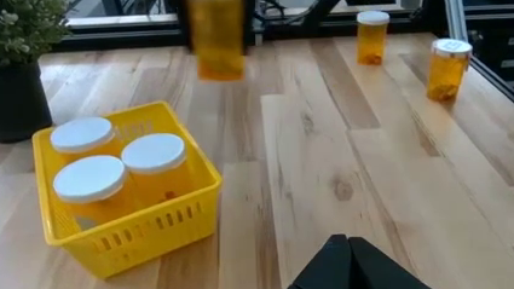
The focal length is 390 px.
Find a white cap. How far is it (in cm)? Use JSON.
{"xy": [156, 154], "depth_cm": 28.3}
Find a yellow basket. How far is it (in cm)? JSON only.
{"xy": [113, 247], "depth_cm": 26.1}
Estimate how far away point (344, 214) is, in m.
0.335
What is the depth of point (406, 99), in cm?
49.8
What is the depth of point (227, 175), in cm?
37.6
